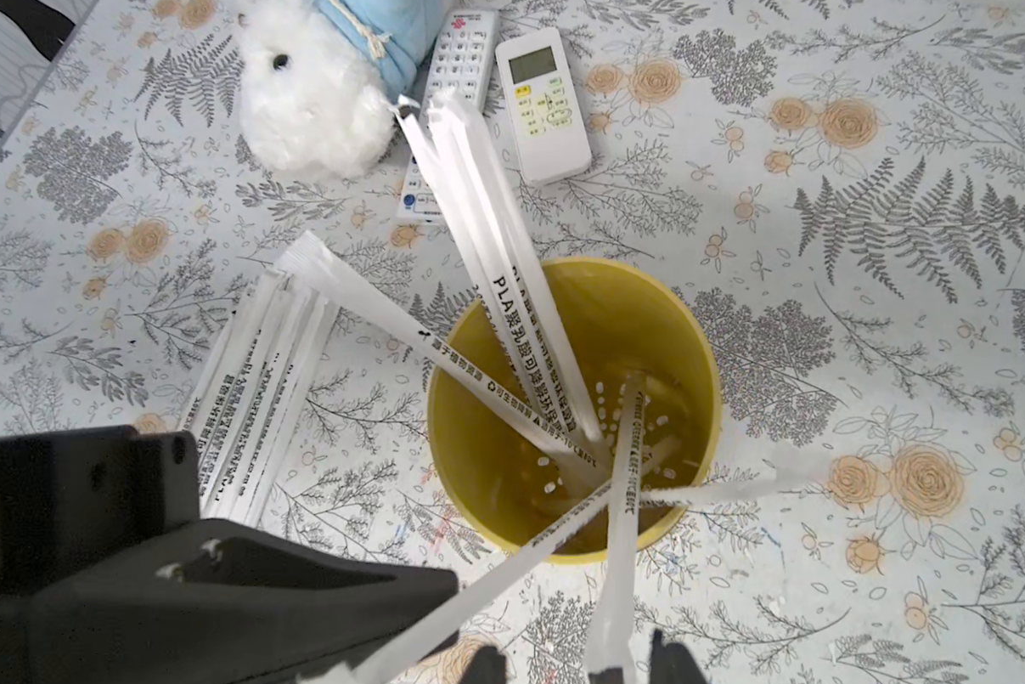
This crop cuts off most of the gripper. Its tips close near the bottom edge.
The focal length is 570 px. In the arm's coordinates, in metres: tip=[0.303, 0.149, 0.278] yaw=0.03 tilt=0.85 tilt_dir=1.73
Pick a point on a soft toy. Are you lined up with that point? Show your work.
Soft toy: pixel (335, 36)
Going straight down, the gripper lands at: (649, 619)
Error right in the image: about -0.198 m
Error up in the image: about 0.344 m
Image right, in the arm's axes = (cos(yaw), sin(yaw)) = (cos(0.03), sin(0.03)) = (1.000, 0.030)
Image up, in the arm's axes = (-sin(yaw), cos(yaw)) = (-0.030, 1.000)
Move = error right * image right + error up * image up = -0.198 * (1.000, 0.030) + 0.344 * (-0.030, 1.000) = (-0.208, 0.338) m
Target = tip + move = (0.303, 0.149) + (-0.208, 0.338) = (0.095, 0.487) m
Distance to move = sqrt((-0.208)^2 + 0.338^2) = 0.397 m
Lined up (within 0.02 m)? 0.397 >= 0.02, so no
